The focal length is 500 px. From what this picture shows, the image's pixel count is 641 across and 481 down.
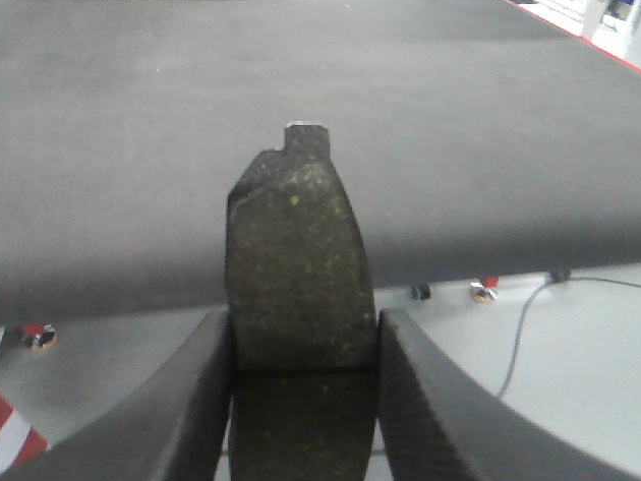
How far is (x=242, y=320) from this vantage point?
117mm

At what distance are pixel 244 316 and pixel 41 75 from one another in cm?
79.2

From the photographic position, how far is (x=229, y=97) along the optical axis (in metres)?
0.737

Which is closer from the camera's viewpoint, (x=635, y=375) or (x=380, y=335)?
(x=380, y=335)

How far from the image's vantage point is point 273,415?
117 millimetres

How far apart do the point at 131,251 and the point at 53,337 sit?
1.138m

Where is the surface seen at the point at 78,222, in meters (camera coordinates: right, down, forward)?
(-0.238, -0.018, 0.490)

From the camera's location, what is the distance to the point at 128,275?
0.461 meters

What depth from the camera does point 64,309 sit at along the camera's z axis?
1.490ft

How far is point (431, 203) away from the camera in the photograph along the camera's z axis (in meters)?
0.567

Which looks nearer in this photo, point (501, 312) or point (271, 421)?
point (271, 421)

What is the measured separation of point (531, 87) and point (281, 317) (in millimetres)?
864

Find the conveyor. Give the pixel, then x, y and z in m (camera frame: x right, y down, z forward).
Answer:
(147, 148), at (-0.212, -0.112, 0.603)

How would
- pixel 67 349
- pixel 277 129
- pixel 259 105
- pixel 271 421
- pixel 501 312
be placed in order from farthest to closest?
pixel 501 312
pixel 67 349
pixel 259 105
pixel 277 129
pixel 271 421

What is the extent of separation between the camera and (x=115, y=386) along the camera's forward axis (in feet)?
4.327

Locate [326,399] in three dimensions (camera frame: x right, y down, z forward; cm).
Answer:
(0.1, 3.7, 11.8)

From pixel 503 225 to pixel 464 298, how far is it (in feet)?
4.041

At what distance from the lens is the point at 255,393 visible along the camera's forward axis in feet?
0.380
